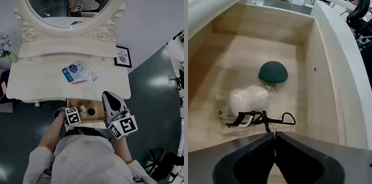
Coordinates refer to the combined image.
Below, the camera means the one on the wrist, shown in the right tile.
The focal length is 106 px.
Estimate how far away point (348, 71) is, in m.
0.108
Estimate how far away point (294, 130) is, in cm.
16.4
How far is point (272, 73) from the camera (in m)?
0.205
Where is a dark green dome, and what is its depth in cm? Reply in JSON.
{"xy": [274, 72], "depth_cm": 20.7}
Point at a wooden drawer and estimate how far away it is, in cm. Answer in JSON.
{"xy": [325, 81], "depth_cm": 14.2}
